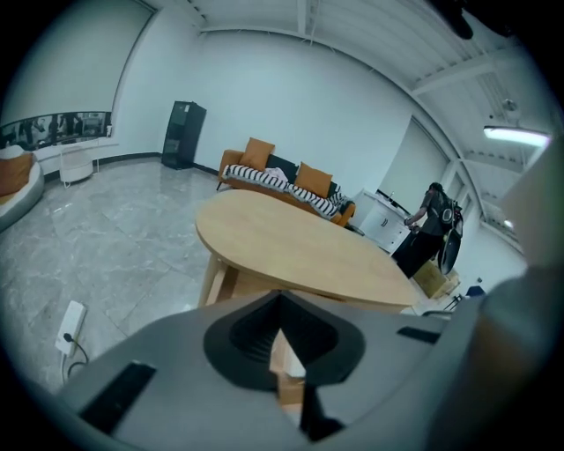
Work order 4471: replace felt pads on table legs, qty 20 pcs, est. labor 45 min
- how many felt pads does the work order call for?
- 20 pcs
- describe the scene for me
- A fisheye view of a bright room with white walls and a shiny grey tiled floor, with a light wood oval table in front of the gripper. Behind it there's an orange-brown sofa with cushions and a black-and-white striped throw. Someone in dark clothes is standing off to the right near a white cabinet.
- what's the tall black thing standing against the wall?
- It's a tall, dark cabinet or rack-like unit.
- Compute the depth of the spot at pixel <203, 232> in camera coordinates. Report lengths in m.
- Around 0.28 metres
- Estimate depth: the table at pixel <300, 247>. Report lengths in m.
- Around 0.39 metres
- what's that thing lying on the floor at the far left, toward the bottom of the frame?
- a white power strip
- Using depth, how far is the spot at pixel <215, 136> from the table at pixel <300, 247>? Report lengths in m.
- Around 2.36 metres
